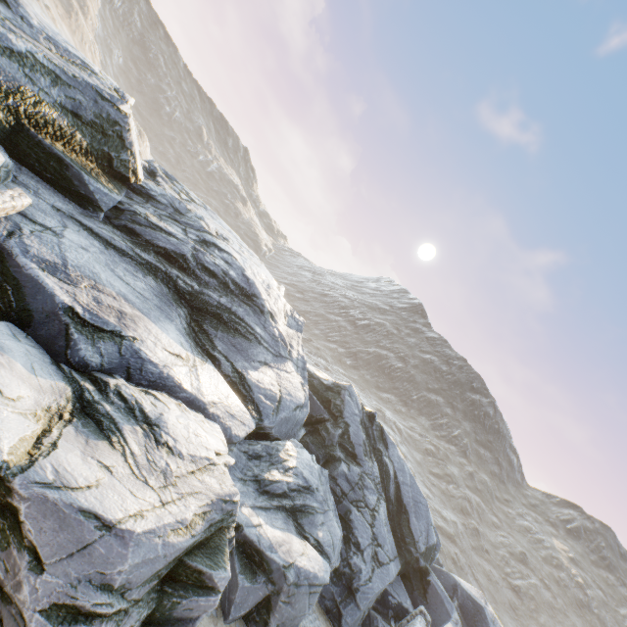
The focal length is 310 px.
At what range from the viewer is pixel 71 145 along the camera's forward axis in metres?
11.7

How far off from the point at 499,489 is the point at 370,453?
80300mm

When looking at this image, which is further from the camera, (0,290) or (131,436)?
(0,290)

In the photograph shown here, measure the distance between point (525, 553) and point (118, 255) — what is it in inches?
3270

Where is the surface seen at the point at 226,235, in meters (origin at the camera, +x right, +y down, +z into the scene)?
(-5.32, -4.78, 19.23)

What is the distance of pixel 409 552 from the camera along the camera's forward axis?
1898 centimetres

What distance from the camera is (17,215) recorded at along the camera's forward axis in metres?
8.72

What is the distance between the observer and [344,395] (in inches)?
879

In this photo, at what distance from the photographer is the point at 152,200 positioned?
15211 millimetres

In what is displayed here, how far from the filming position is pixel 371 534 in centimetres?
1688

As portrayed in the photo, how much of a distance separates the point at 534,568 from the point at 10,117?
88.4m

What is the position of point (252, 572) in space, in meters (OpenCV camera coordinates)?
(-1.94, 8.23, 9.95)

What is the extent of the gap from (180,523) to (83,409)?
3.34 meters

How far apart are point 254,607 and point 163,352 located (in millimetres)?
8753

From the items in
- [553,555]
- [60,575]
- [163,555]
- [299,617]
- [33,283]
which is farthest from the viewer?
[553,555]

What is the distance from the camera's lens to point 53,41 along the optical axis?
11.9 metres

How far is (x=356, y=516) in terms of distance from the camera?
1677 centimetres

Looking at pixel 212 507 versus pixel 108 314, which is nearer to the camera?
pixel 212 507

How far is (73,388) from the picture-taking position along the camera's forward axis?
716 cm

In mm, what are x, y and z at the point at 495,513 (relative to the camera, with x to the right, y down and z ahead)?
(39383, 43416, 67938)

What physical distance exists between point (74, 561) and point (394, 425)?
66004 mm

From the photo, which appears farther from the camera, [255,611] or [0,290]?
[255,611]

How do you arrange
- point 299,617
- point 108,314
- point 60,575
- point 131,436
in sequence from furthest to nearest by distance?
point 299,617 → point 108,314 → point 131,436 → point 60,575
